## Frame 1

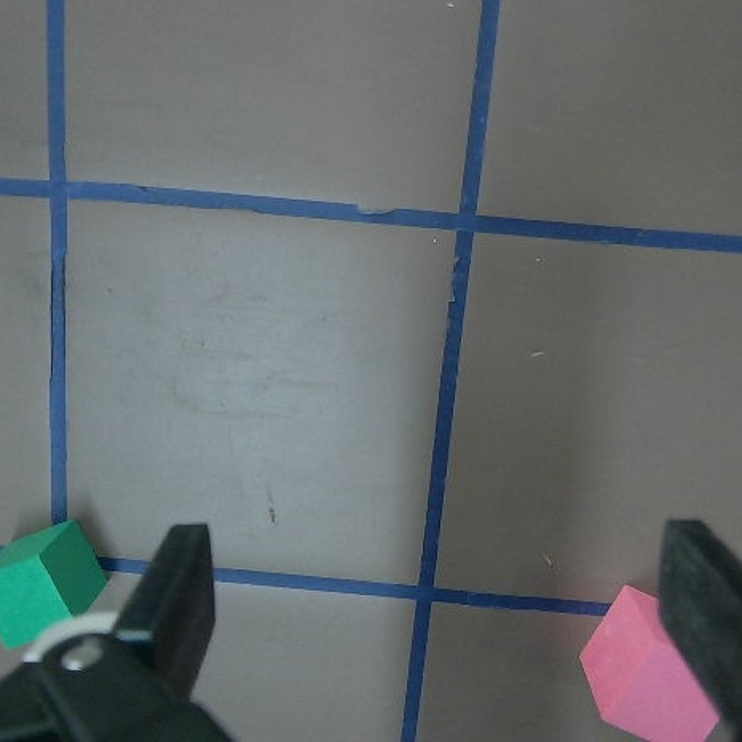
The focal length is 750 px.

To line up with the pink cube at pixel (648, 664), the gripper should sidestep right.
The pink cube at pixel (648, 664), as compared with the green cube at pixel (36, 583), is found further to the right in the image.
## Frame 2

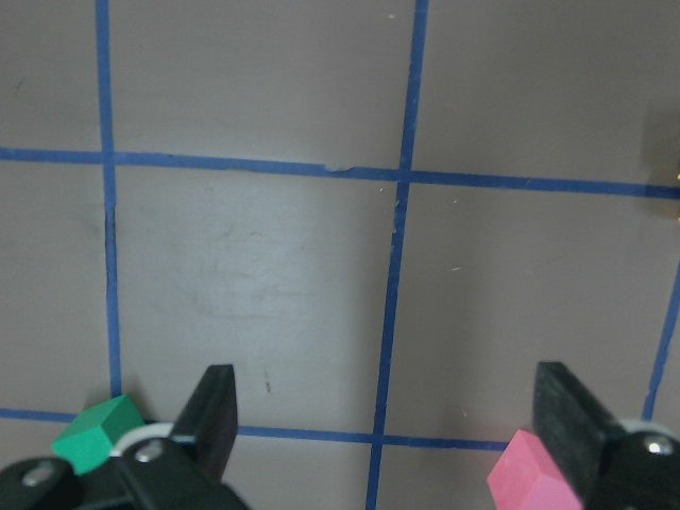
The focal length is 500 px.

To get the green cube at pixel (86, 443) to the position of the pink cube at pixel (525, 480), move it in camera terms 34.9 centimetres to the right, 3.2 centimetres down and 0.5 centimetres forward.
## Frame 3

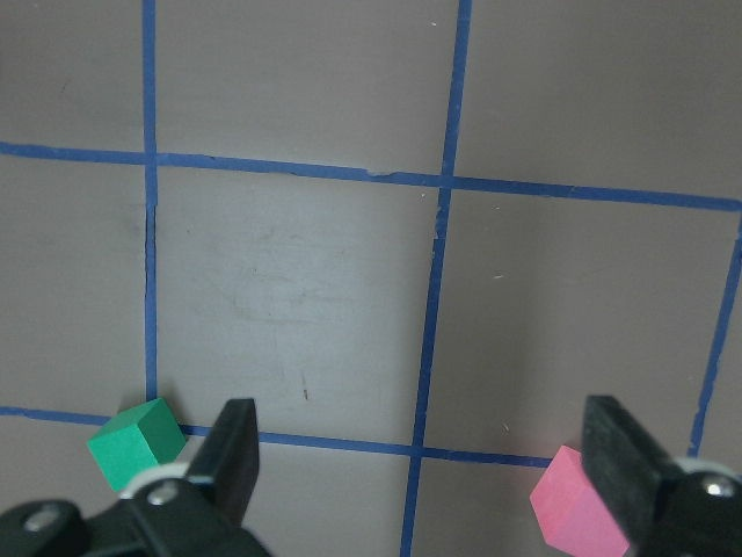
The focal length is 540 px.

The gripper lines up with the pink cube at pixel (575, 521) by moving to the right.
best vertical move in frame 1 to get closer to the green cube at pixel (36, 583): down
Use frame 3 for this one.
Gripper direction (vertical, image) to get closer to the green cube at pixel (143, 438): down.
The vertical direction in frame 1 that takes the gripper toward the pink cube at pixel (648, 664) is down.
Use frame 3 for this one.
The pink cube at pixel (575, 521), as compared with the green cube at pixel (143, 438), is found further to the right in the image.
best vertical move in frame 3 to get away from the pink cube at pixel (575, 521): up
